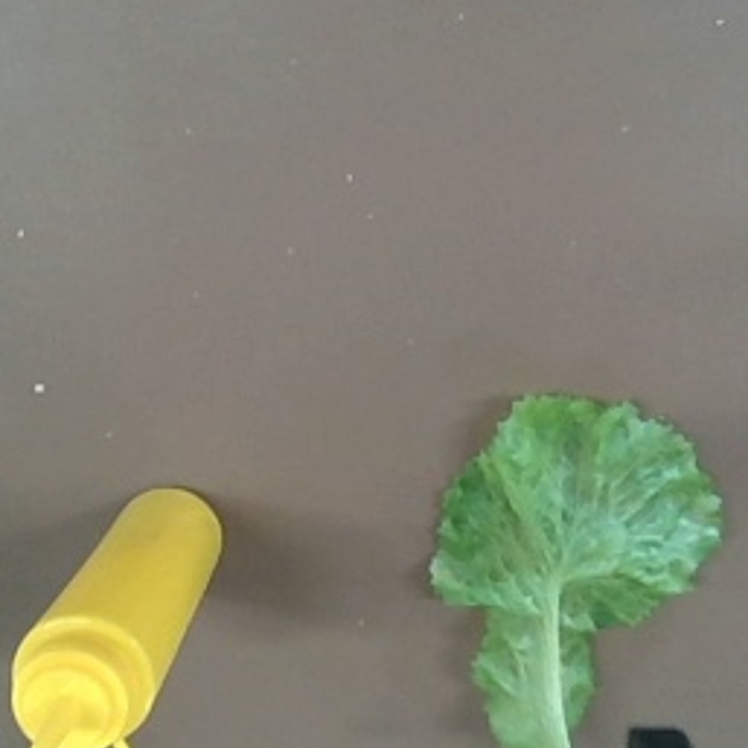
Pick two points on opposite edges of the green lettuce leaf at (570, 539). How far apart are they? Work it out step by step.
Actual span: about 14.2 cm
Edges: (482, 698), (642, 411)
Span in the image = sqrt((642 - 482)^2 + (698 - 411)^2) = 329 px
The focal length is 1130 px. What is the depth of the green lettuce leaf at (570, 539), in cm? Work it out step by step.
Distance = focal length * actual span / span in the image = 1130 * 14.2 / 329 = 48.8 cm
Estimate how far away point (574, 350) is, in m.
0.476
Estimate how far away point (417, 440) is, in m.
0.488
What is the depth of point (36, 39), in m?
0.457
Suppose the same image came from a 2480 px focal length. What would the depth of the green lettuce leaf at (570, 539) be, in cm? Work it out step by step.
Distance = focal length * actual span / span in the image = 2480 * 14.2 / 329 = 107.0 cm
